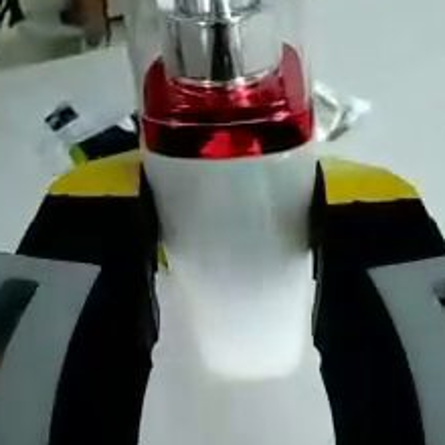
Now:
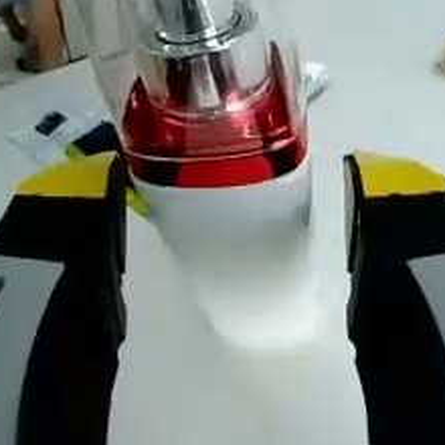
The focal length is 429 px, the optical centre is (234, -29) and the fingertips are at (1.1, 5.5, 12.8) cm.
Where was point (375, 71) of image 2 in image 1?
[409, 113]
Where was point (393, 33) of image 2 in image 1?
[434, 68]
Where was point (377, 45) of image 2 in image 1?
[415, 81]
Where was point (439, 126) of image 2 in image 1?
out of view
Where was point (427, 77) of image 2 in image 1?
out of view
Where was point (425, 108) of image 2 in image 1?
out of view
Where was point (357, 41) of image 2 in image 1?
[395, 69]
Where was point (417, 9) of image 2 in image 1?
out of view
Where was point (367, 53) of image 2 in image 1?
[403, 88]
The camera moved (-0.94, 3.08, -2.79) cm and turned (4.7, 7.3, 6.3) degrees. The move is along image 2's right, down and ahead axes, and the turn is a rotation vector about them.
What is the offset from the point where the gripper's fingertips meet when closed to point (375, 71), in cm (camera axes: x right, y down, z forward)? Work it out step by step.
In image 1: (409, 113)
Lens distortion: too large to triangulate
Depth ≈ 28.0 cm
Right of the camera ≈ 9.7 cm
Down from the camera ≈ 7.0 cm
Offset = (right, down, depth) - fingertips = (9.7, 7.0, 28.0) - (1.1, 5.5, 12.8) = (8.6, 1.5, 15.2) cm
Would the fingertips close on that exact spot? no
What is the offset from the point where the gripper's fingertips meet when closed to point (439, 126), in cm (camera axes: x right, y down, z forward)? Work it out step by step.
In image 1: out of view, so can't triangulate
Depth ≈ 21.8 cm
Right of the camera ≈ 12.0 cm
Down from the camera ≈ 9.1 cm
Offset = (right, down, depth) - fingertips = (12.0, 9.1, 21.8) - (1.1, 5.5, 12.8) = (10.9, 3.6, 9.0) cm
Would the fingertips close on that exact spot? no
